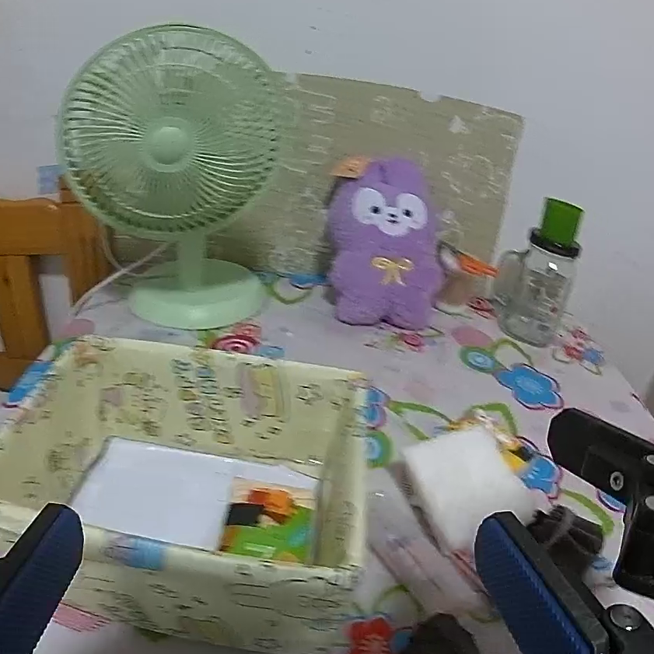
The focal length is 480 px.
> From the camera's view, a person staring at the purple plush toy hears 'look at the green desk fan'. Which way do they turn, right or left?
left
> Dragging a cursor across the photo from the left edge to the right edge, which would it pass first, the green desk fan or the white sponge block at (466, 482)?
the green desk fan
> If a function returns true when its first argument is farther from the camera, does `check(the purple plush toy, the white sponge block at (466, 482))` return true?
yes
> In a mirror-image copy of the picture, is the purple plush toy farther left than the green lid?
no
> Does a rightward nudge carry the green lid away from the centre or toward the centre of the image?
away from the centre
